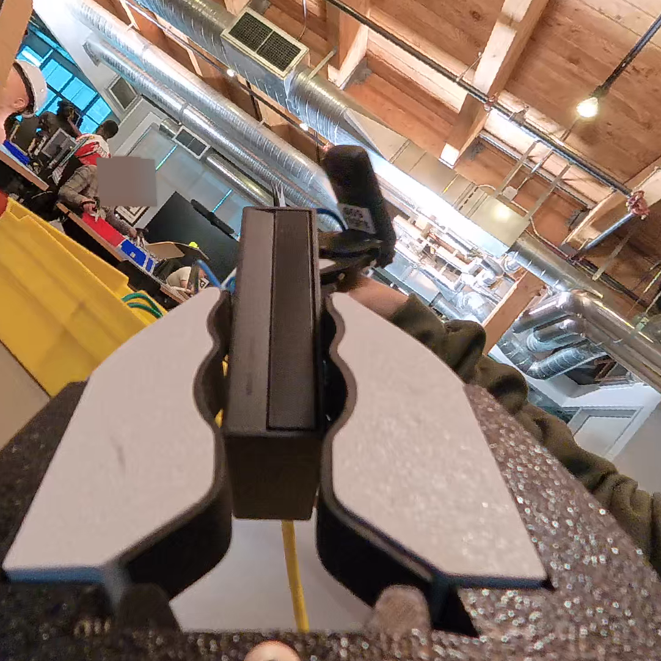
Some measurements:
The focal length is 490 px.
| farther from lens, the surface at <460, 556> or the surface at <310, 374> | The surface at <310, 374> |
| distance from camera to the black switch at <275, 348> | 0.12 meters |
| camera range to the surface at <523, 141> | 4.19 meters |
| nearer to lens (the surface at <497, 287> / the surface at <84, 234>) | The surface at <84, 234> |
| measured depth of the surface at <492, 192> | 4.20 meters |
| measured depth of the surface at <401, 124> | 4.68 meters |
